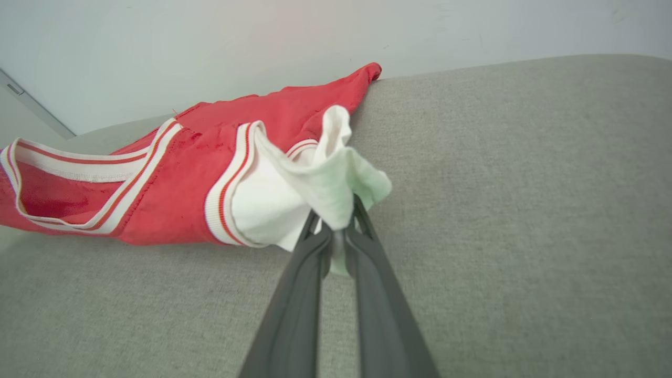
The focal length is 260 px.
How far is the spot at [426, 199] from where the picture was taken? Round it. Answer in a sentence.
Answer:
That's 19cm.
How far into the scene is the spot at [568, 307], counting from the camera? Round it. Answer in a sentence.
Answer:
I'd say 13cm.
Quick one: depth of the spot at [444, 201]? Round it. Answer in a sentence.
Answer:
The camera is 18cm from the spot at [444, 201].
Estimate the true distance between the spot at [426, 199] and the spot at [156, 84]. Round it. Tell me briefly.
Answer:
Roughly 72cm.
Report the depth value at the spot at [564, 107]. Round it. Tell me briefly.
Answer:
About 23cm.
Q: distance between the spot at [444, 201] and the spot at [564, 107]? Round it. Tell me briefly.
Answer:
Somewhere around 16cm.
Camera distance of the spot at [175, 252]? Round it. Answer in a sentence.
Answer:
It's roughly 21cm from the lens.
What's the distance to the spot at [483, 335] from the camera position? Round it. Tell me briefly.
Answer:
Estimated at 13cm.
